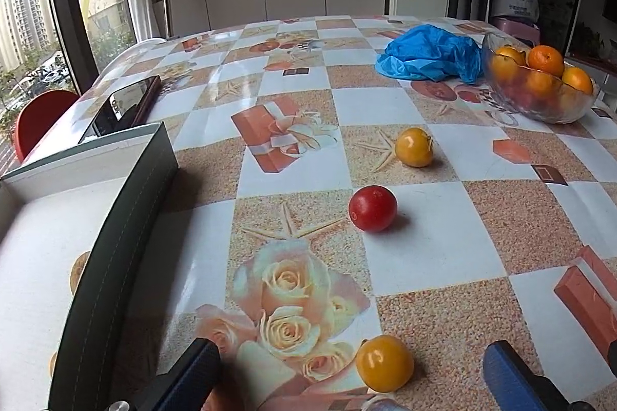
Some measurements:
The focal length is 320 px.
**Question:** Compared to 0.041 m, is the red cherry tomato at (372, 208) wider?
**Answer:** no

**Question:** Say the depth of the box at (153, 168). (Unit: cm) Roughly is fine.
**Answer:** 15 cm

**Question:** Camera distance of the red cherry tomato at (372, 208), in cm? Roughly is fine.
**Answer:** 14 cm

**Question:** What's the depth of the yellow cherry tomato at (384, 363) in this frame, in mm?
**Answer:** 97 mm

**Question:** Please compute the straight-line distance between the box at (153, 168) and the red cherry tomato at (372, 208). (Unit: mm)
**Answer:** 126 mm

